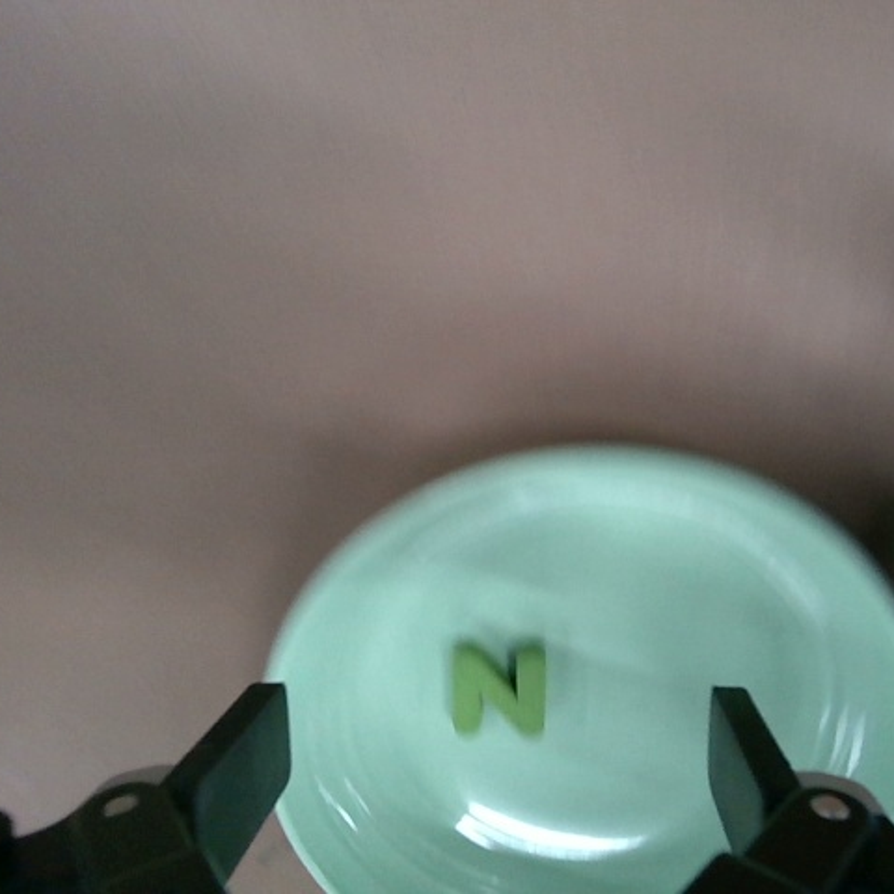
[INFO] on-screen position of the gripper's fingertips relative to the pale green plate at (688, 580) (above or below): below
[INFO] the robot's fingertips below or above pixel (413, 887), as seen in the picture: above
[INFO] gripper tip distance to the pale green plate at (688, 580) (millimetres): 84
